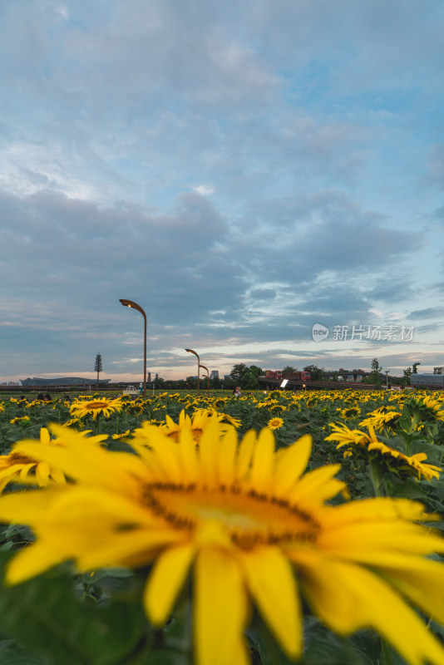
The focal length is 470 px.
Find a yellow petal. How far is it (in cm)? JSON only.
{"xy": [275, 595], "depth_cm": 25.0}
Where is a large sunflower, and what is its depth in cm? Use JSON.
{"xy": [96, 407], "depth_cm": 149.9}
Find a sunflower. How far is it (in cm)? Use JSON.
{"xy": [187, 424], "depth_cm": 68.8}
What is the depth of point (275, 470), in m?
0.370
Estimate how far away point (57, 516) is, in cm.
26.6
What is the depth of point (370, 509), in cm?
31.8
